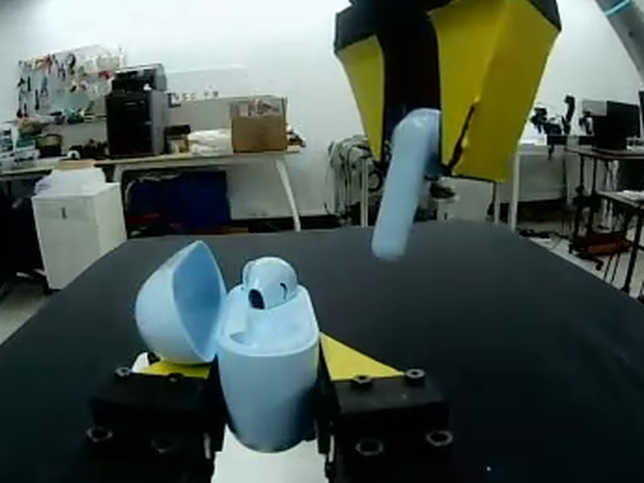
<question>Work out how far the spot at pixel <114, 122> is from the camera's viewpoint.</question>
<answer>2.354 meters.</answer>
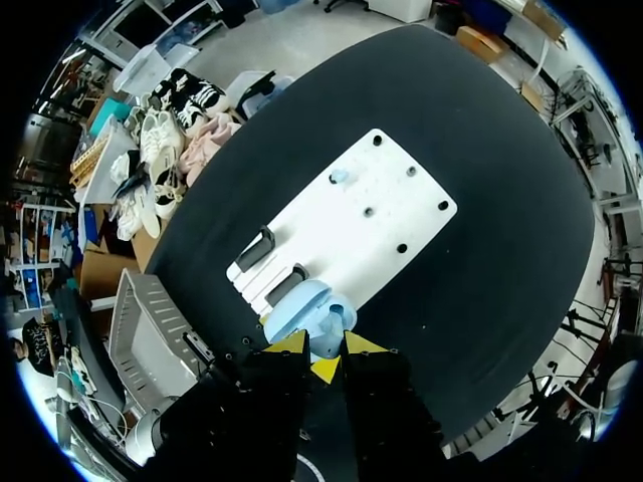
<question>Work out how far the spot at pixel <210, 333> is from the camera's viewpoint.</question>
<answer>0.300 meters.</answer>
